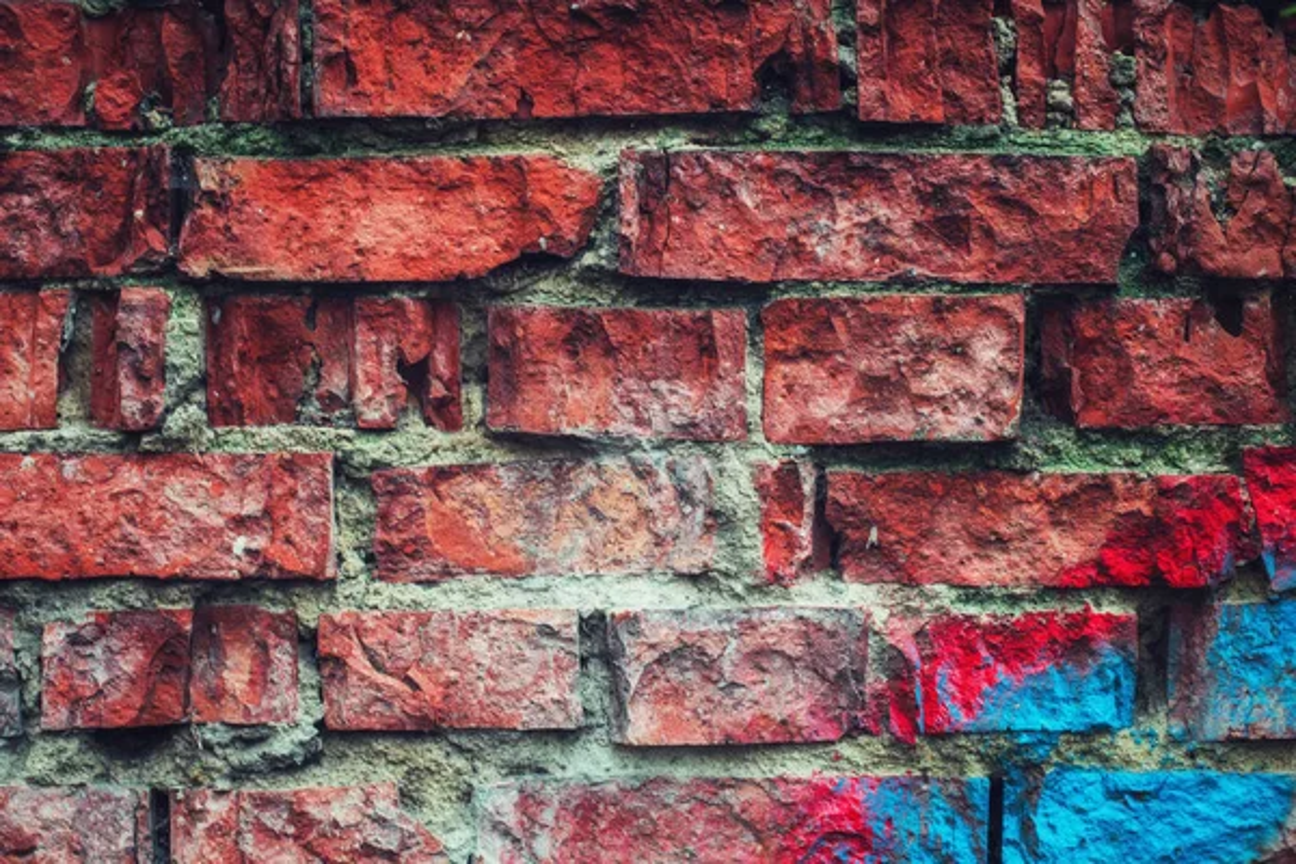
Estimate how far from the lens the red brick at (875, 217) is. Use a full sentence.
From the lens, the red brick at (875, 217) is about 96.8 centimetres away.
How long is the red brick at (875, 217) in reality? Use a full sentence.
The estimated length of the red brick at (875, 217) is 25.0 centimetres.
